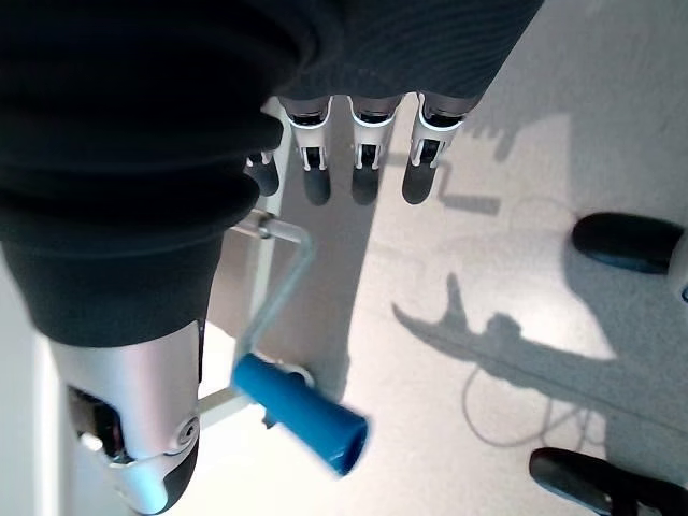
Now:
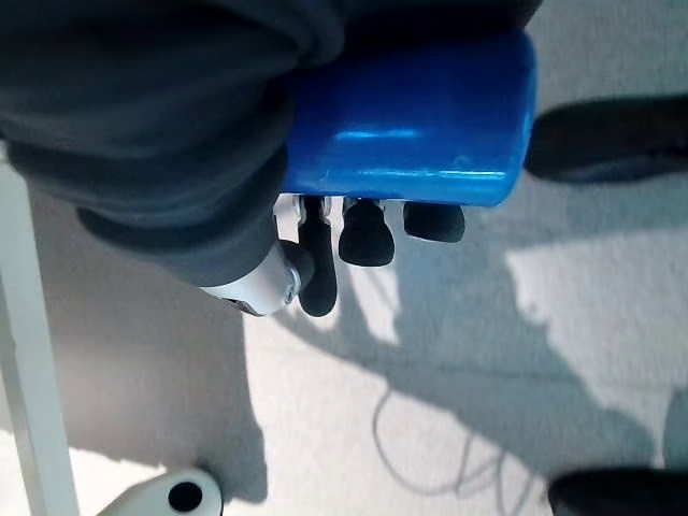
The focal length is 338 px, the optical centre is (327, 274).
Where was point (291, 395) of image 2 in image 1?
[374, 342]
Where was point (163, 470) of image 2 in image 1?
[284, 365]
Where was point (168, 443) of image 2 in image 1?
[291, 349]
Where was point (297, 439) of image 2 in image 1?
[370, 370]
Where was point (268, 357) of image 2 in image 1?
[366, 315]
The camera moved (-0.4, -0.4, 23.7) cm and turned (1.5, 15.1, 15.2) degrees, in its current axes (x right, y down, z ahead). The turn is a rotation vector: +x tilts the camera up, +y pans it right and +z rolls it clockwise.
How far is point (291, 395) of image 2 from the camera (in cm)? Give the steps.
Same point in image 1: (374, 342)
Lens distortion: small
With the camera's turn undone = (374, 342) rotated by (-1.5, -15.1, -15.2) degrees = (303, 348)
Parallax in y = 348 − 395 = -47 px
Pixels from centre = 348 − 274 = 74 px
Depth = (focal length × move down − pixels from centre × move ahead) ÷ parallax = (338 × (-0.4) − 74 × 23.7) ÷ (-47) = (-135.2 − 1753.8) ÷ (-47) = -1889 ÷ (-47) = 40.2 cm
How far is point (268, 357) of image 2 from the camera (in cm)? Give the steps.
Same point in image 1: (366, 315)
Lens distortion: small
With the camera's turn undone = (366, 315) rotated by (-1.5, -15.1, -15.2) degrees = (288, 324)
Parallax in y = 324 − 357 = -33 px
Pixels from centre = 324 − 274 = 50 px
Depth = (focal length × move down − pixels from centre × move ahead) ÷ parallax = (338 × (-0.4) − 50 × 23.7) ÷ (-33) = (-135.2 − 1185) ÷ (-33) = -1320.2 ÷ (-33) = 40.0 cm
